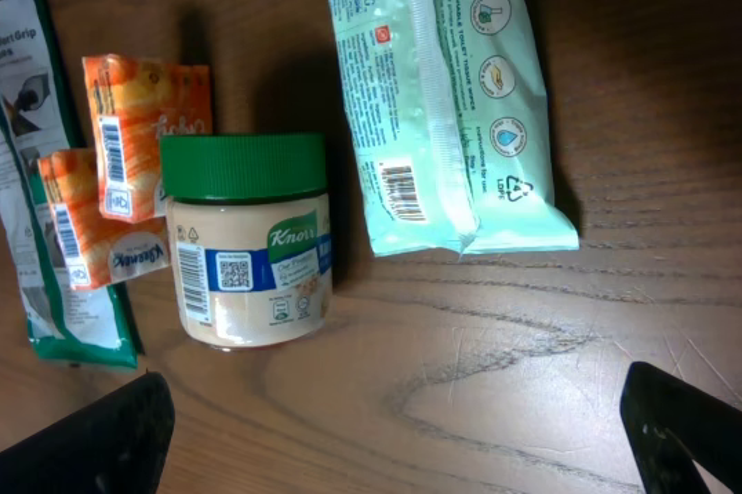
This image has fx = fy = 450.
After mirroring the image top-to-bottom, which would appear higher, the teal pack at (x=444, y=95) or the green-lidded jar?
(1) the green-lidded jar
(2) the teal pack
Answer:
(1)
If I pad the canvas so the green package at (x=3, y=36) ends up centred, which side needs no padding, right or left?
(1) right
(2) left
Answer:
(1)
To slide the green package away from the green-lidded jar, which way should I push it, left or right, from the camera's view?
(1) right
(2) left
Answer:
(2)
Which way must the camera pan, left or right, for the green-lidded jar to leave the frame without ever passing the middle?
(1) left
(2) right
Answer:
(2)
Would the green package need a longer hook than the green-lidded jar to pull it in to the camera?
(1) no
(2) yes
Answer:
(2)
